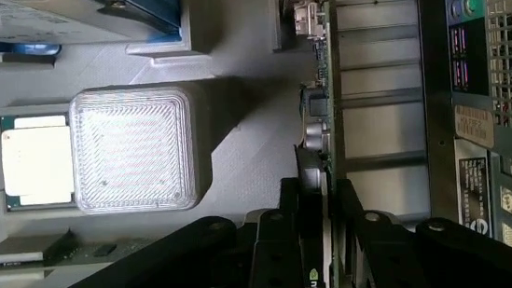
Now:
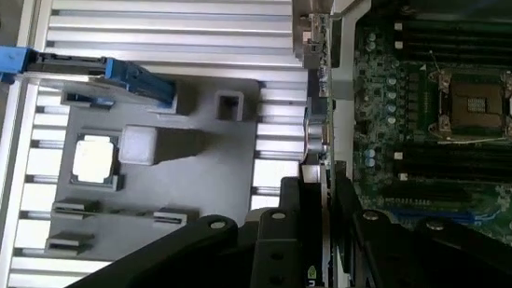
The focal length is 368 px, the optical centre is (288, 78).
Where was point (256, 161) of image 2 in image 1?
hidden
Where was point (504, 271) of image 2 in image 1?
on the gripper
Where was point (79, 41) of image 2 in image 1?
out of view
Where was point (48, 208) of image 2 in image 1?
out of view
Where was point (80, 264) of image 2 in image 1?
out of view
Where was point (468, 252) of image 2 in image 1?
on the gripper
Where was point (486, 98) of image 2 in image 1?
out of view
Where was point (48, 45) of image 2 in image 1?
out of view
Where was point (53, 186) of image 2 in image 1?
out of view
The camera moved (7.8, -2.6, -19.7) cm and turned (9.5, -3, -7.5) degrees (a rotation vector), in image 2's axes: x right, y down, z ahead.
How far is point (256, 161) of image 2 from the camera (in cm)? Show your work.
In image 1: hidden, so can't triangulate
Depth by eye ≈ 41.0 cm
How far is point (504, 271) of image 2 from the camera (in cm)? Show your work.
In image 1: it moves with the camera, so can't triangulate
Depth by eye ≈ 8.1 cm
